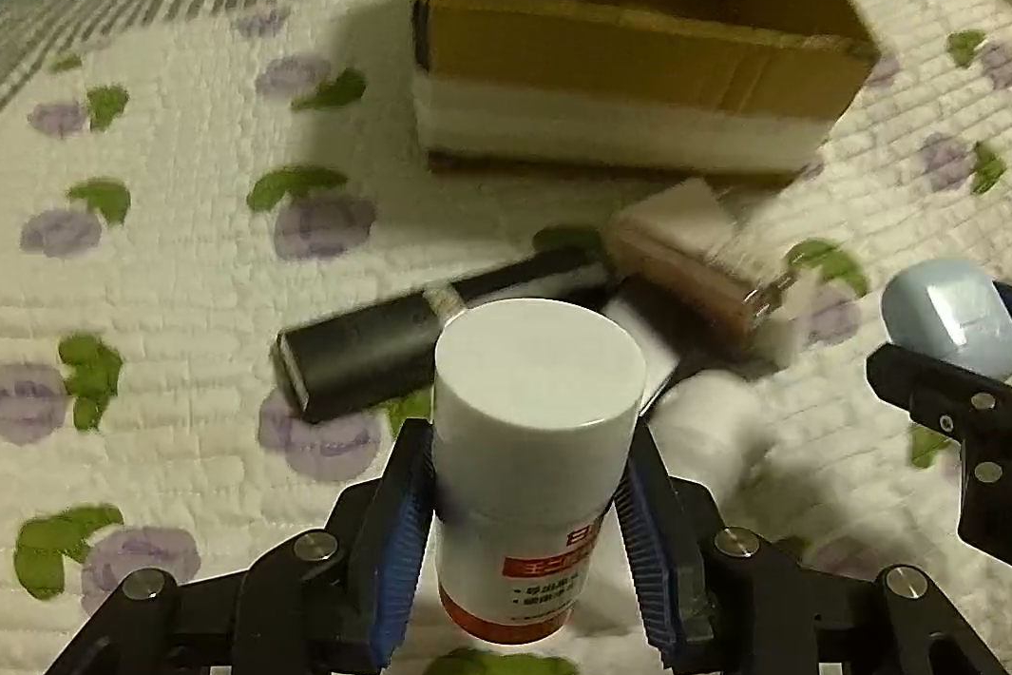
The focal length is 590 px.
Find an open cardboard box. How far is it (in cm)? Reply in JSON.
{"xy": [628, 54], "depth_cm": 22.4}
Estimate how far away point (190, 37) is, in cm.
33.8
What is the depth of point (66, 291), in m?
0.207
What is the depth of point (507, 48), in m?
0.223
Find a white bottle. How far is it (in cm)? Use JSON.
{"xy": [530, 434], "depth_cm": 8.1}
